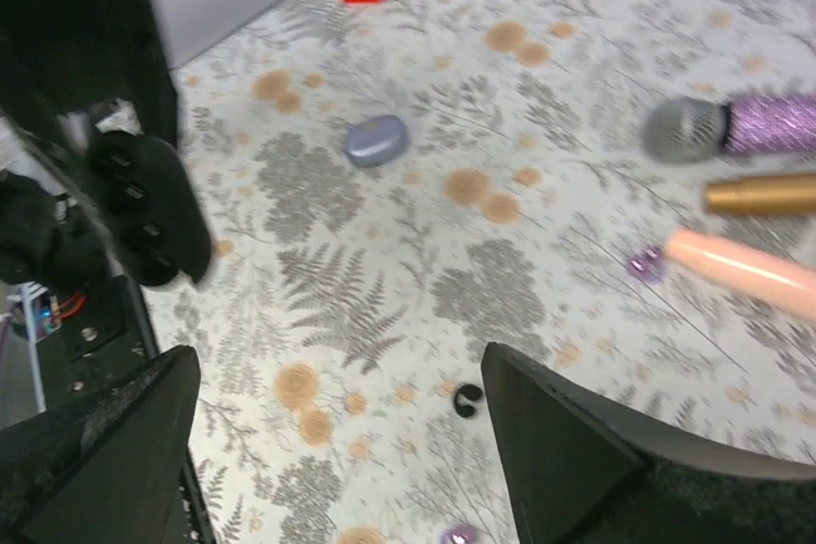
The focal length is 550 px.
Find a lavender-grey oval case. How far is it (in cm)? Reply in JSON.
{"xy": [375, 141], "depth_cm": 52.5}
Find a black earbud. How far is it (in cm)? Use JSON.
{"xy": [468, 395], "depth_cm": 42.1}
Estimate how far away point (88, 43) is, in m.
0.205
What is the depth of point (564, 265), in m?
0.445
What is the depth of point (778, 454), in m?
0.351
